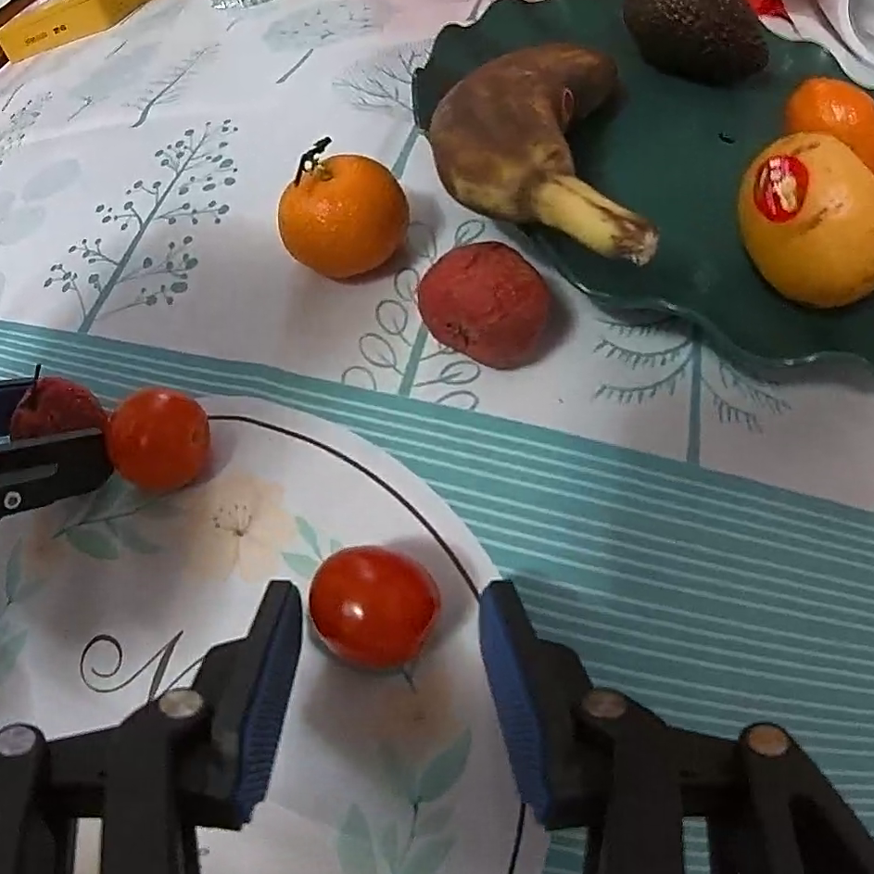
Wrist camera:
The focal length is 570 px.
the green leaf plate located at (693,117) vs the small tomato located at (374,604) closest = small tomato
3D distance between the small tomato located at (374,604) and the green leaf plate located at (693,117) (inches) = 8.8
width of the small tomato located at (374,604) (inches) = 1.1
